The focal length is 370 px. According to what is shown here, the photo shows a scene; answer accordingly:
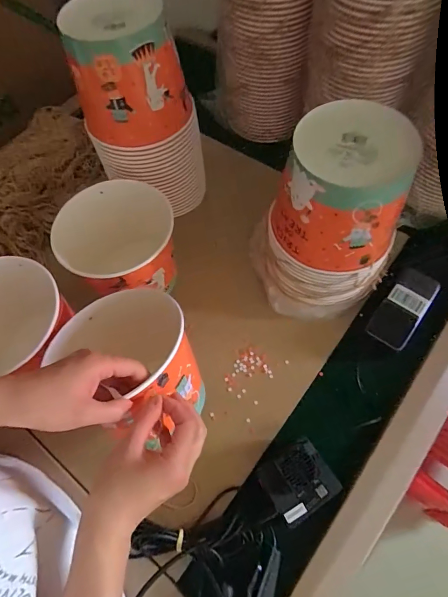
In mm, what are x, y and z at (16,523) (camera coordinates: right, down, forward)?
(-159, 172, 281)

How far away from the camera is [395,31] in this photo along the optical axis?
0.47 meters

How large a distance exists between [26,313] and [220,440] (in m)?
0.33

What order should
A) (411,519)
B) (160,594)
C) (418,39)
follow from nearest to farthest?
1. (418,39)
2. (160,594)
3. (411,519)

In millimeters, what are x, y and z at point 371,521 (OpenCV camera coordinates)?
(177, 267, 438)

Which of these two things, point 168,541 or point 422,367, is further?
point 422,367

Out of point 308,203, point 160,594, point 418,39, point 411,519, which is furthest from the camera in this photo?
point 411,519

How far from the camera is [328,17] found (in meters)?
0.49

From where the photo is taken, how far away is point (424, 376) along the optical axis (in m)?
0.50

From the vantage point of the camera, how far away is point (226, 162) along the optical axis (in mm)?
712

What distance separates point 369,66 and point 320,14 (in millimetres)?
97

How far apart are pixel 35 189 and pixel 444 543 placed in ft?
5.17

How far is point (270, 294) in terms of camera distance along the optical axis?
548mm

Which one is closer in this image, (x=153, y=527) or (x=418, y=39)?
(x=153, y=527)

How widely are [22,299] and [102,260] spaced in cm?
12.5

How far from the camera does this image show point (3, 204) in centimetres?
63.8

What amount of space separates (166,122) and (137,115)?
41 millimetres

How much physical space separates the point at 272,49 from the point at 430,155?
1.010ft

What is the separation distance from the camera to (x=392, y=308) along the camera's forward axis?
0.52 m

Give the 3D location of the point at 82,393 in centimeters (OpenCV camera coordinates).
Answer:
(-11.9, 8.0, 30.8)

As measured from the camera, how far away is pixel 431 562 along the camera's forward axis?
1.18m

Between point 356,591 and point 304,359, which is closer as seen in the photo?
point 304,359

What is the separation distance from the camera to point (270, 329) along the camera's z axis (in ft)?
1.80
